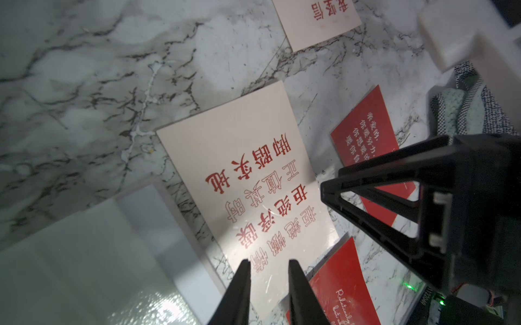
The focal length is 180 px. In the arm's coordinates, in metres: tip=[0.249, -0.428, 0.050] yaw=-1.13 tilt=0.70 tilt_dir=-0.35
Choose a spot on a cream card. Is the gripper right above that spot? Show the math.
Cream card: at (236, 149)
Going straight down, the gripper lands at: (241, 244)
Error right in the picture ≈ -0.003 m
Error up in the picture ≈ 0.061 m
Picture right, in the arm's axes = (cos(yaw), sin(yaw)) = (cos(-1.13), sin(-1.13)) = (0.427, -0.904)
Picture up, in the arm's axes = (-sin(yaw), cos(yaw)) = (0.904, 0.427)
Move = error right × picture right + error up × picture up = -0.003 × (0.427, -0.904) + 0.061 × (0.904, 0.427) = (0.054, 0.029) m
Target = tip + move = (0.249, -0.428) + (0.054, 0.029) = (0.303, -0.399) m
Distance to move = √(0.054² + 0.029²) = 0.061 m
Lined up (within 0.02 m)? 0.061 ≥ 0.02, so no
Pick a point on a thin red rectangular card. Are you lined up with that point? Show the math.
Thin red rectangular card: at (364, 139)
Going straight down, the gripper lands at: (241, 244)
Error right in the picture ≈ 0.135 m
Error up in the picture ≈ 0.076 m
Picture right, in the arm's axes = (cos(yaw), sin(yaw)) = (cos(-1.13), sin(-1.13)) = (0.427, -0.904)
Picture up, in the arm's axes = (-sin(yaw), cos(yaw)) = (0.904, 0.427)
Move = error right × picture right + error up × picture up = 0.135 × (0.427, -0.904) + 0.076 × (0.904, 0.427) = (0.126, -0.090) m
Target = tip + move = (0.249, -0.428) + (0.126, -0.090) = (0.375, -0.518) m
Distance to move = √(0.126² + (-0.090)²) = 0.155 m
Lined up (within 0.02 m)? 0.155 ≥ 0.02, so no
